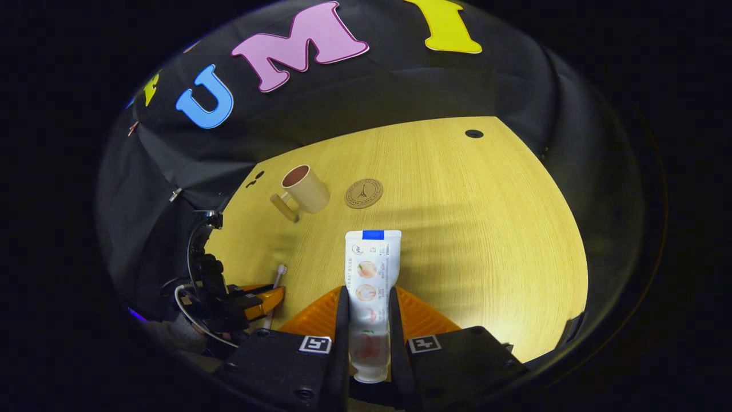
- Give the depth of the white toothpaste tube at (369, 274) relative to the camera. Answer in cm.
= 12.4
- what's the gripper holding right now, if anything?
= It's holding a white tube with a blue mark at one end.
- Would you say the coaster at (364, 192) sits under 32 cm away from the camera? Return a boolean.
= False
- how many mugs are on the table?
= There is one mug on the table.
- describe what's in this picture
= A wrist camera view of a light wood table with a mug and a round coaster, a gripper with a white tube between its fingers, another gripper at the left, and big colorful letters on a black backdrop.
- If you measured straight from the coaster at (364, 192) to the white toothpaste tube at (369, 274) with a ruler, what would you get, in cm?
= 30.2
